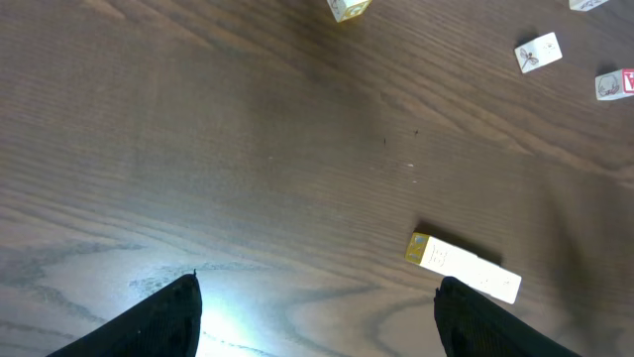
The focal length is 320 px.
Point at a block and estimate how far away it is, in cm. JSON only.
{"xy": [538, 53], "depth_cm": 34.8}
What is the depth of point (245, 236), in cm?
28.9
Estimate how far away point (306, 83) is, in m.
0.309
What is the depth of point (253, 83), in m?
0.295
